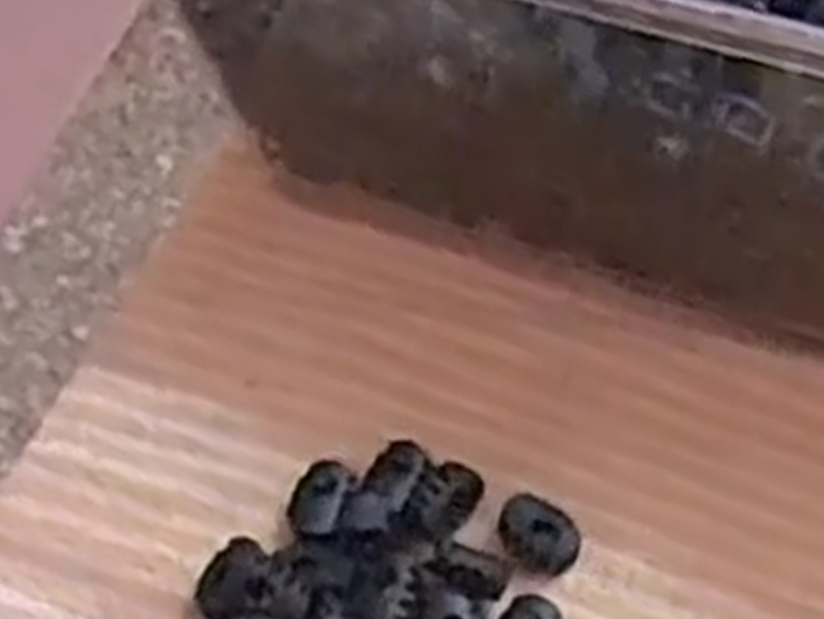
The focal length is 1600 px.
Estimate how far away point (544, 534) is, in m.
0.408
